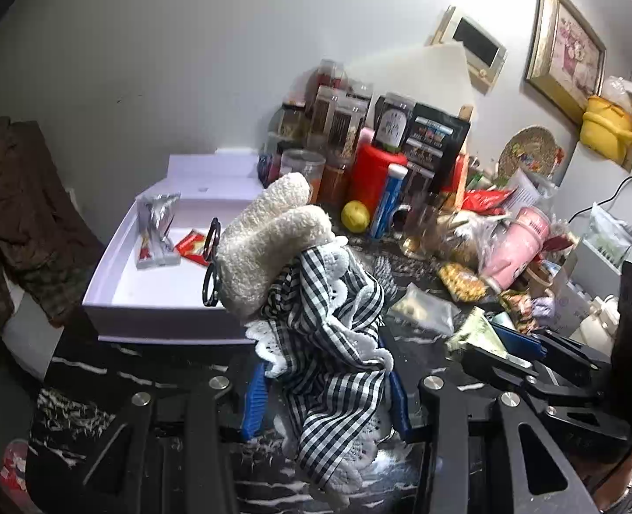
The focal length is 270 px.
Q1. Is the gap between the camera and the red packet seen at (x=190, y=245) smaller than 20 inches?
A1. yes

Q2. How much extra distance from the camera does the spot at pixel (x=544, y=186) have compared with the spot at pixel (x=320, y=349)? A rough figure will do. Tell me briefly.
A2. Roughly 14 inches farther from the camera.

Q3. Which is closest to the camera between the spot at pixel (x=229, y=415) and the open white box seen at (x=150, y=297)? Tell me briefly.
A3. Closer: the spot at pixel (x=229, y=415)

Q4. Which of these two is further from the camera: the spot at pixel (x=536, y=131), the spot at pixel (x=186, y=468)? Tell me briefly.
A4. The spot at pixel (x=536, y=131) is the farther one.

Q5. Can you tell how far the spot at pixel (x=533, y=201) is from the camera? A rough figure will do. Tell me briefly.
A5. 18 inches, roughly.

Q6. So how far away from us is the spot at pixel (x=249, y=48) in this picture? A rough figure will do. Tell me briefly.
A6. Depth: 19 inches.

